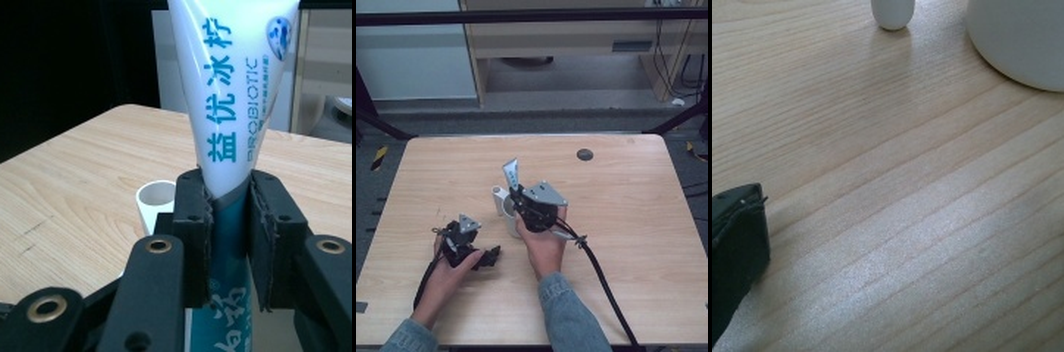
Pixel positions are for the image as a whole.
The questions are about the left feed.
How far is the white cup near [155, 197] from me, looking through this camera? A rough figure will do. Tell me briefly.

Roughly 16 cm.

Along the viewing direction, how far away is the toothpaste tube near [232, 94]? A rough figure will do. Tell me briefly.

8 cm.

Tell me the distance between the white cup near [155, 197] and the toothpaste tube near [232, 94]. A rough figure will do. Tell me briefly.

~9 cm

From the camera's point of view, is the spot at pixel [225, 90] or the spot at pixel [90, 20] farther away? Tell me briefly.

The spot at pixel [90, 20].

From where the camera is, is the spot at pixel [335, 138] the more distant one compared to the spot at pixel [295, 155]?

Yes.

Tell me how far it is between the spot at pixel [255, 131] and the spot at pixel [24, 264]. A rough figure will do. Tell me briefly.

That's roughly 24 cm.

